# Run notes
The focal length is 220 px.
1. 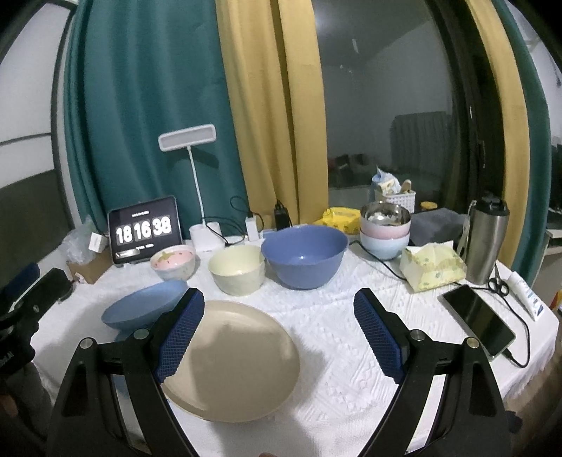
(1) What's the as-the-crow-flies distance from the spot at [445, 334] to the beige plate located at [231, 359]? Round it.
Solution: 32 centimeters or so.
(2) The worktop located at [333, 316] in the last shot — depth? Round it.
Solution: Depth: 32 centimeters.
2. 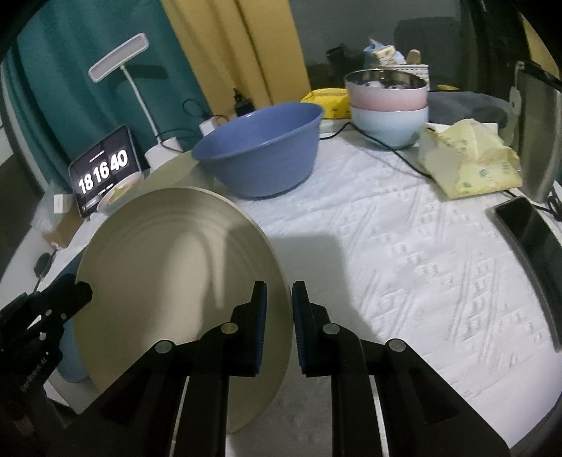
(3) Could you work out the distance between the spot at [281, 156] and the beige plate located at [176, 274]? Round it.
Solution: ~14 centimeters
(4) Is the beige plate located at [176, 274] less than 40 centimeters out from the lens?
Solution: yes
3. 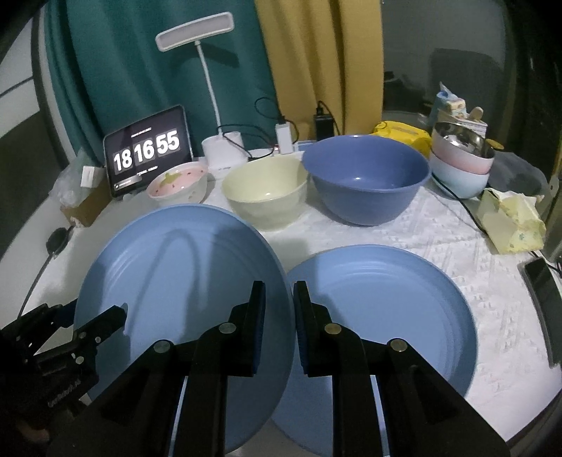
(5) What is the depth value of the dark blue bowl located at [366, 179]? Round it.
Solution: Depth: 32 centimeters.
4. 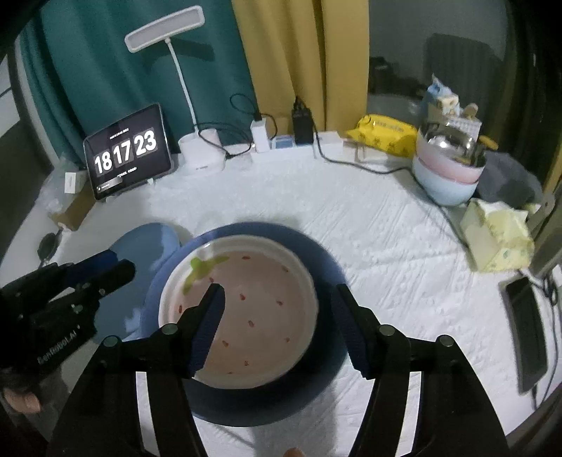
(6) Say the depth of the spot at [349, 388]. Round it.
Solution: Its depth is about 15 centimeters.
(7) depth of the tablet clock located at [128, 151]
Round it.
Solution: Maybe 40 centimeters.
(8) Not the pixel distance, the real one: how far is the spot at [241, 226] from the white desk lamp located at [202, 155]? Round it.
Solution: roughly 31 centimeters
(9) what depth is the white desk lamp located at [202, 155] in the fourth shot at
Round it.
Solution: I'd estimate 43 centimeters.
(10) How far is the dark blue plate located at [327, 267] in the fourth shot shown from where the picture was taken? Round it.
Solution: I'd say 16 centimeters.
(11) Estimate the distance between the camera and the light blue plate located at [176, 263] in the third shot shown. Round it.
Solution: 16 centimeters from the camera.
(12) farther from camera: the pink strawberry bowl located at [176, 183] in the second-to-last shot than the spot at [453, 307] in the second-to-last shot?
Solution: yes
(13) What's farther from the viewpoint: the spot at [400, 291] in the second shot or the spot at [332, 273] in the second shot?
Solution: That's the spot at [332, 273] in the second shot.
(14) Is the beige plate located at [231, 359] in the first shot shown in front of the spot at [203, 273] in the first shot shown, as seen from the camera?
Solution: yes
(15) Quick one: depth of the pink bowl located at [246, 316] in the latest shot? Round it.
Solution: Close to 19 centimeters.
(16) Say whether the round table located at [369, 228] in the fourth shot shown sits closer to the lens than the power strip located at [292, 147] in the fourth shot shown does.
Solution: yes
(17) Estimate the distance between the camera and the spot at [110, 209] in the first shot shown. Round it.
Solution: Around 62 centimeters.
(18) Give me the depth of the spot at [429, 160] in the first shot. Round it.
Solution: About 94 centimeters from the camera.
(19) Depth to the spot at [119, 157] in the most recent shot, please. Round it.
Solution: The depth is 40 centimeters.
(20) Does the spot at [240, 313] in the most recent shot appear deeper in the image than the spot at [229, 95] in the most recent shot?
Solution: no
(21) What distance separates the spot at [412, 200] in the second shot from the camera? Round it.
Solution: About 19 centimeters from the camera.
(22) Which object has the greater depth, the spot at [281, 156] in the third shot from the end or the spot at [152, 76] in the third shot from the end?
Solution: I think the spot at [152, 76] in the third shot from the end.
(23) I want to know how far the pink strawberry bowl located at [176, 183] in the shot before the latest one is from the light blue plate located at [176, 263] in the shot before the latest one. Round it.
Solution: The distance is about 29 centimeters.
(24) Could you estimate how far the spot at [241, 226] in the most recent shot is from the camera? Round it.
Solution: Maybe 19 centimeters.
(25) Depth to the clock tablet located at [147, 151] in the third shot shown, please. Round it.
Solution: I'd say 43 centimeters.
